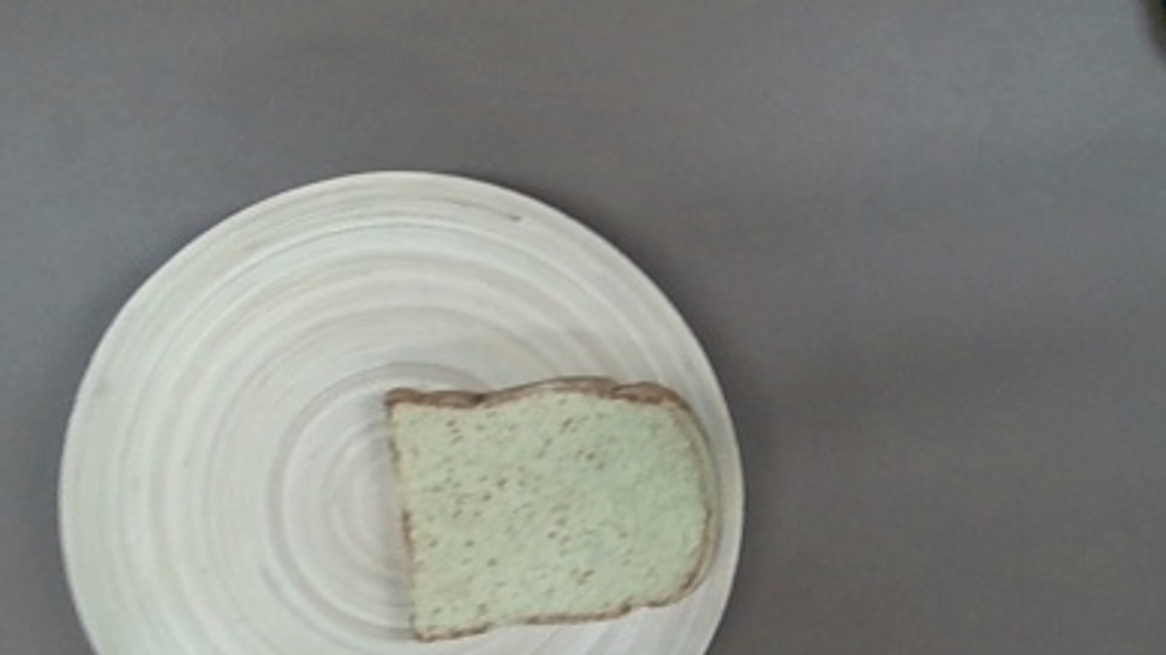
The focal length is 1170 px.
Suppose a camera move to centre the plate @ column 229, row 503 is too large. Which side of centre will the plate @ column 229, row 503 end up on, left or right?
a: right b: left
a
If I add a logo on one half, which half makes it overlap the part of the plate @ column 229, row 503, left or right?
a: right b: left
b
